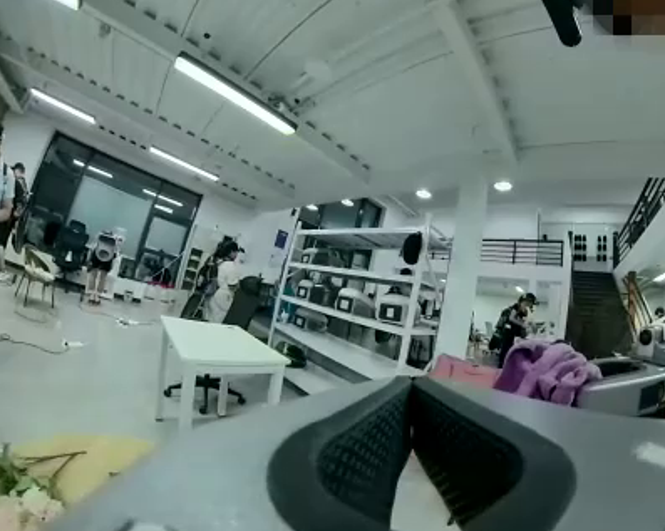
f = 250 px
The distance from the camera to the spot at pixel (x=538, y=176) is 176 cm.
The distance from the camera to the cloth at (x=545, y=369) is 16 cm.
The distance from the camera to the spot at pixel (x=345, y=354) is 264 cm.
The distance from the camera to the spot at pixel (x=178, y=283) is 532 cm.
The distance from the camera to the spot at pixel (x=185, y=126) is 351 cm.
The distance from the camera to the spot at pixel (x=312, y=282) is 341 cm.
